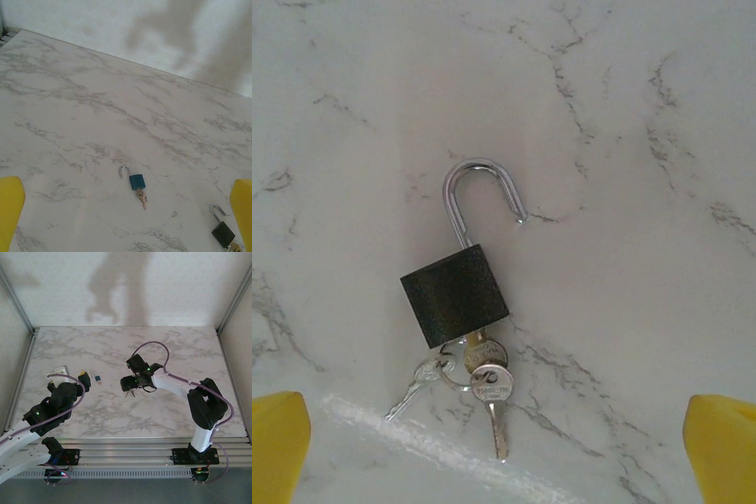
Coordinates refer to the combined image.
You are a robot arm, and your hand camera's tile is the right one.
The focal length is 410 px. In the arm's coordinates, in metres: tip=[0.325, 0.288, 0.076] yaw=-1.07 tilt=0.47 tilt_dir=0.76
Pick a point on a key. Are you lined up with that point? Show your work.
Key: pixel (491, 394)
Going straight down, the gripper lands at: (518, 356)
Gap right in the picture ≈ -0.009 m
Gap up in the picture ≈ -0.012 m
Picture right, in the arm's axes = (cos(yaw), sin(yaw)) = (cos(-1.07), sin(-1.07)) = (0.480, -0.877)
Picture up, in the arm's axes = (-sin(yaw), cos(yaw)) = (0.877, 0.480)
Move = gap right × picture right + gap up × picture up = -0.009 × (0.480, -0.877) + (-0.012) × (0.877, 0.480) = (-0.015, 0.002) m
New position = tip + move = (0.325, 0.288) + (-0.015, 0.002) = (0.310, 0.290) m
Distance to move = √((-0.015)² + 0.002²) = 0.015 m
Lined up (within 0.02 m)? 0.015 < 0.02, so yes
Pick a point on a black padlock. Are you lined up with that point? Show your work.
Black padlock: pixel (456, 294)
Going straight down, the gripper lands at: (518, 356)
Gap right in the picture ≈ -0.020 m
Gap up in the picture ≈ 0.024 m
Picture right, in the arm's axes = (cos(yaw), sin(yaw)) = (cos(-1.07), sin(-1.07)) = (0.480, -0.877)
Picture up, in the arm's axes = (-sin(yaw), cos(yaw)) = (0.877, 0.480)
Move = gap right × picture right + gap up × picture up = -0.020 × (0.480, -0.877) + 0.024 × (0.877, 0.480) = (0.011, 0.029) m
New position = tip + move = (0.325, 0.288) + (0.011, 0.029) = (0.336, 0.317) m
Distance to move = √(0.011² + 0.029²) = 0.031 m
Lined up (within 0.02 m)? 0.031 ≥ 0.02, so no
